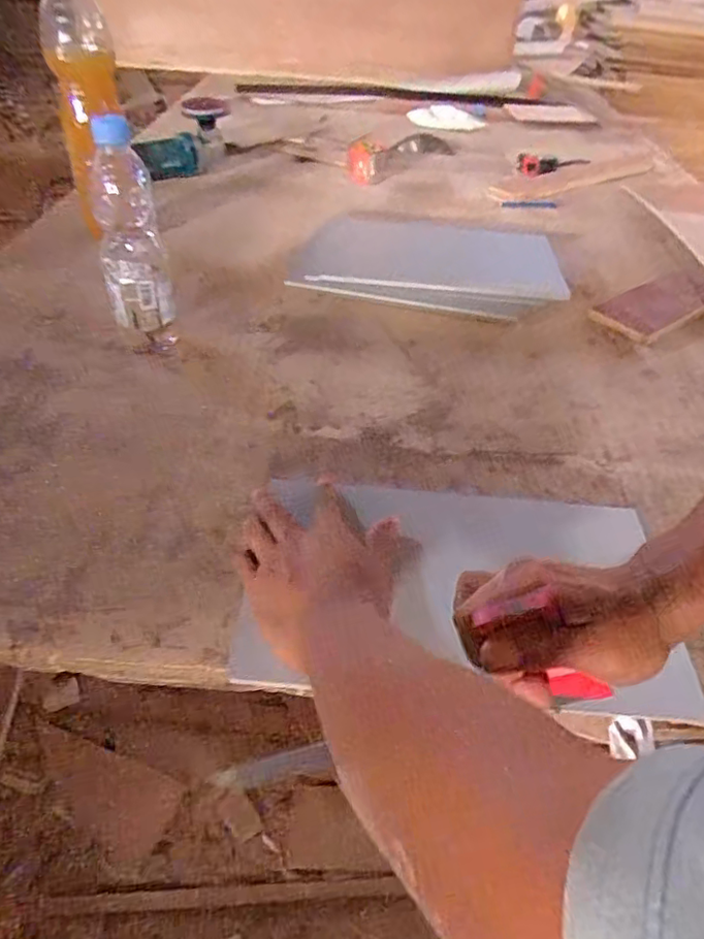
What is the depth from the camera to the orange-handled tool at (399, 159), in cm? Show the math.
Opposite edges: (346, 164), (455, 151)
Real span across the view ≈ 23.2 cm
Span in pixels = √((455 − 346)² + (164 − 151)²) = 110 px
Focal length ≈ 610 px
Distance from the camera = focal length × real span / span in pixels = 610 × 23.2 / 110 = 128.7 cm
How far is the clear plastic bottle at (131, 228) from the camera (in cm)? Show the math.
Opposite edges: (105, 114), (149, 340)
Real span across the view ≈ 24.3 cm
Span in pixels = √((149 − 105)² + (340 − 114)²) = 230 px
Distance from the camera = focal length × real span / span in pixels = 610 × 24.3 / 230 = 64.4 cm
